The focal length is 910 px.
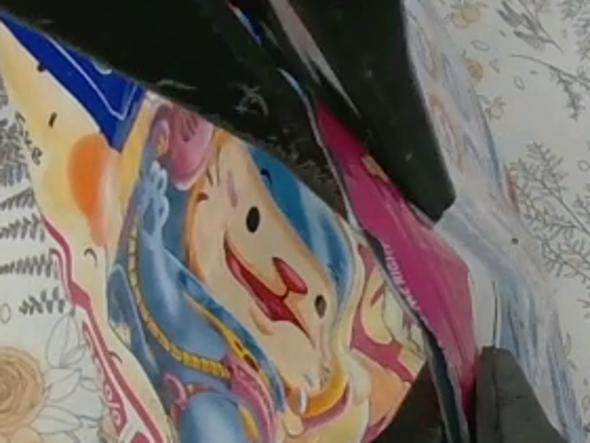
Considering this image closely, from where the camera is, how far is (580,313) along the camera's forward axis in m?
0.435

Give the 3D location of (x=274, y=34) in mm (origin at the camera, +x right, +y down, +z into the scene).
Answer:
(-2, -26, 133)

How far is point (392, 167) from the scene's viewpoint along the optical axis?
15.0cm

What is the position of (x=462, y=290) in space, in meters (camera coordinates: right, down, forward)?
(0.028, 0.011, 0.150)

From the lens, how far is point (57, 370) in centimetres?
43.3

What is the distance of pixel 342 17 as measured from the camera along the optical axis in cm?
12.4

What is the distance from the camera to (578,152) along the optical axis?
47.2cm

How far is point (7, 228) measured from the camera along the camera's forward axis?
1.513 ft

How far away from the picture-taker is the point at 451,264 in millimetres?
154

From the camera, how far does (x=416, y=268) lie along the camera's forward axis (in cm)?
14.2

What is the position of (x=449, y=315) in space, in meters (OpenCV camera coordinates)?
(0.024, 0.014, 0.139)

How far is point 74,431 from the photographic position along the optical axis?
0.421 meters
